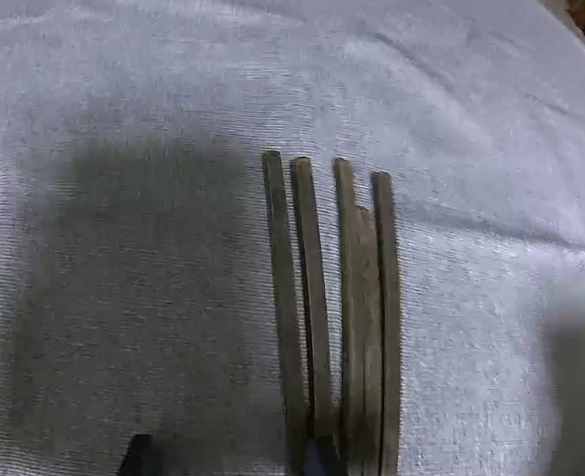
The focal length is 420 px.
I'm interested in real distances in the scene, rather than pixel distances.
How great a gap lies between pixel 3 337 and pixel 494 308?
0.187 m

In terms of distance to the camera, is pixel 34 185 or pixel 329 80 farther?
pixel 329 80

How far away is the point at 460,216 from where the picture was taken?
0.172 m

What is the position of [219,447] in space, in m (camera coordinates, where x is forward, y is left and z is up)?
(0.113, 0.021, -0.063)

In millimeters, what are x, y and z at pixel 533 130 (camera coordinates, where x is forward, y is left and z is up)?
(220, -148, 74)

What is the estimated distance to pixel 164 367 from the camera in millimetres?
119

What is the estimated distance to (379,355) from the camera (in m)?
0.136

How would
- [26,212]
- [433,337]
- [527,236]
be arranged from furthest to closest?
[527,236], [433,337], [26,212]

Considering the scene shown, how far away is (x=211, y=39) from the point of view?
177mm

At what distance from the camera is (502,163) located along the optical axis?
196mm

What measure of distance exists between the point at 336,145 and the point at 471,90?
10.8cm

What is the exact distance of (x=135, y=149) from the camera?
0.145 meters

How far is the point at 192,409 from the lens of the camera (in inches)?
4.56

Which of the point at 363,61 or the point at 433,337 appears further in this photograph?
the point at 363,61

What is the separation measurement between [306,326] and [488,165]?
5.12 inches

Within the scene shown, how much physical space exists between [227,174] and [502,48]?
0.780 ft

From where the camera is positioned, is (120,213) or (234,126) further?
(234,126)

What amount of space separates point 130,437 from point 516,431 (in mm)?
152

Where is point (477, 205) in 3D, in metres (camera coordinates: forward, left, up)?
(0.178, -0.085, 0.019)

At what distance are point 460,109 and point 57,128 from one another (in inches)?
7.47

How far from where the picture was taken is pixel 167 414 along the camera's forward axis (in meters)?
0.113

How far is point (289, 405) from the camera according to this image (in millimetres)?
122

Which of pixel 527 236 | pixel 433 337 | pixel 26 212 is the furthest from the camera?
pixel 527 236
